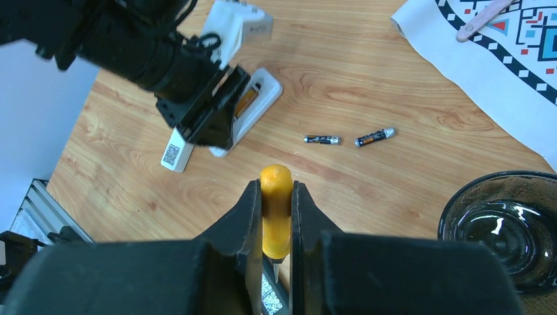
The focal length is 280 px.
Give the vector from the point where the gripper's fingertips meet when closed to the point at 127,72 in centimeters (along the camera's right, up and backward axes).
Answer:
(-12.1, 9.0, -9.1)

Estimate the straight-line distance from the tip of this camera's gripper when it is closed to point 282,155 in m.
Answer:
0.207

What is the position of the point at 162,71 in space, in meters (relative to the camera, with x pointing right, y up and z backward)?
(-0.102, 0.077, -0.254)

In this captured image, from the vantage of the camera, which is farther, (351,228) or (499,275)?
(351,228)

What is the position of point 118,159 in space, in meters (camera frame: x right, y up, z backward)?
(-0.290, -0.007, -0.518)

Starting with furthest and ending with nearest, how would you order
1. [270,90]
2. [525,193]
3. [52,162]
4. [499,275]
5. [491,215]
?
[52,162], [270,90], [491,215], [525,193], [499,275]

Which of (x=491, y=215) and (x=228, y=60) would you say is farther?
(x=228, y=60)

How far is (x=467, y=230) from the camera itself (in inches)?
9.44

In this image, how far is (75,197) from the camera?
1.831ft

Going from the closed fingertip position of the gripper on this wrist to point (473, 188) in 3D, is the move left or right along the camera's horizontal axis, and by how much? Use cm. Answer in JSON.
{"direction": "right", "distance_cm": 12.2}

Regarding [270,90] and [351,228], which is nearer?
[351,228]

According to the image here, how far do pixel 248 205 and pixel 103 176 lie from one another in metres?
0.528

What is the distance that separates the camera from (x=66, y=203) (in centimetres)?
56.9

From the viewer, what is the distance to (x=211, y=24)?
0.294m

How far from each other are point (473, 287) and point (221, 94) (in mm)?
294

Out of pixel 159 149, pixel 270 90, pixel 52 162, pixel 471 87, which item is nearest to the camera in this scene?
pixel 471 87

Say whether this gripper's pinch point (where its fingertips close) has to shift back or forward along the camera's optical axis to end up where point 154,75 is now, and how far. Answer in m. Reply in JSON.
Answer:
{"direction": "forward", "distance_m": 0.102}

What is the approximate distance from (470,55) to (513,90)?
0.051 meters

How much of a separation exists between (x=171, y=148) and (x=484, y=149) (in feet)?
1.269

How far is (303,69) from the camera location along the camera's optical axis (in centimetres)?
37.1

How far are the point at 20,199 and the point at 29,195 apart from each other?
0.081 ft

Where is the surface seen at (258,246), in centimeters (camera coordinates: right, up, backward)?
(-0.6, -3.2, -9.8)

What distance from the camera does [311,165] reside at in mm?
333

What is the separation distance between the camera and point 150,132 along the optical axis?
1.611 feet

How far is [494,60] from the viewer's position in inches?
10.31

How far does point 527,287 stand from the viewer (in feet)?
0.639

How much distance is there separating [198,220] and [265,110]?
0.590 feet
